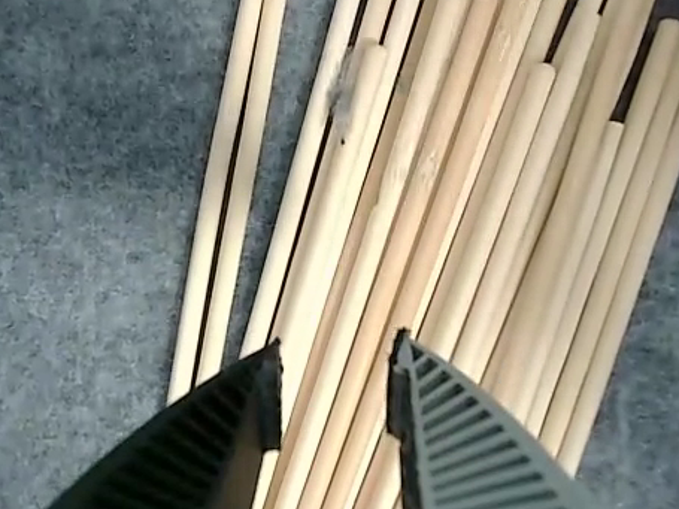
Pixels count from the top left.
[request] What's the range from the camera to the spot at 402,196 (cm)?
[reply] 17.1
[request] Is the spot at 115,357 in front of the spot at 430,436, as seen from the camera?
[reply] no
[request] More than 30 centimeters between the camera and the spot at 554,269?
[reply] no
[request] How long would a straight line from the spot at 430,436 to the spot at 491,250 be (cm)?
[reply] 8.1
